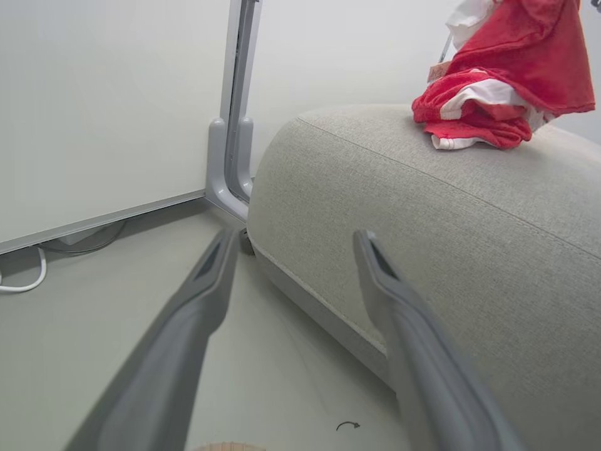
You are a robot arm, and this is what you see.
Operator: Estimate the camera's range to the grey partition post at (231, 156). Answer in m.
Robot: 0.724 metres.
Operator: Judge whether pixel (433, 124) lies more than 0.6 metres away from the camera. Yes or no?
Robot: No.
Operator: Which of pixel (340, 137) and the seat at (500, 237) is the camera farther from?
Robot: Pixel (340, 137).
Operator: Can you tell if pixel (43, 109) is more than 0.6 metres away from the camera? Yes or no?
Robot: No.
